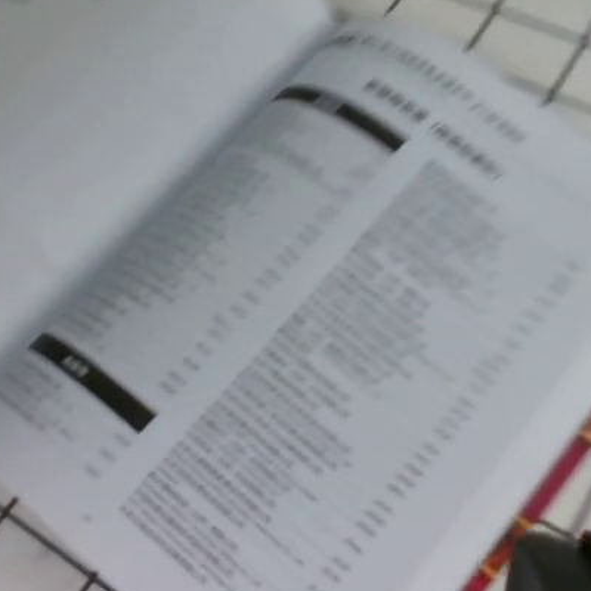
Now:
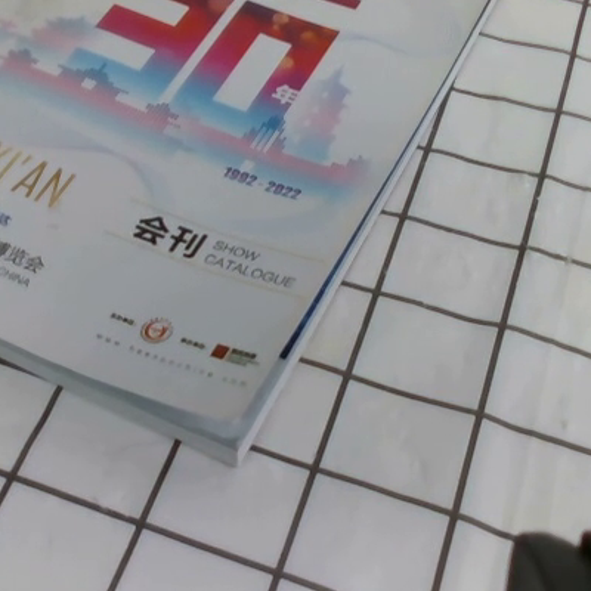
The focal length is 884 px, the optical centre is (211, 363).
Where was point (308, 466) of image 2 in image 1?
out of view
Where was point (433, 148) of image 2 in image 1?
out of view
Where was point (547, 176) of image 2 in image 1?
out of view
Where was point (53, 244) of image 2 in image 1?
[200, 504]
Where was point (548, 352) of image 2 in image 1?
out of view
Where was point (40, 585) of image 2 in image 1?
out of view
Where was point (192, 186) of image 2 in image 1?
[344, 464]
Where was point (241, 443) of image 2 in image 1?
out of view
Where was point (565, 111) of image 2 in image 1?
out of view
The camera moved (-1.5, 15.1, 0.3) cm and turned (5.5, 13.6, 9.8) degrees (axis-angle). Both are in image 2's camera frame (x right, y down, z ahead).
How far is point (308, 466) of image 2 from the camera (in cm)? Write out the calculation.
Match in image 1: out of view, so can't triangulate
Depth by eye ≈ 32.0 cm
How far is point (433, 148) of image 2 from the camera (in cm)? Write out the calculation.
Match in image 1: out of view, so can't triangulate
Depth by eye ≈ 40.2 cm
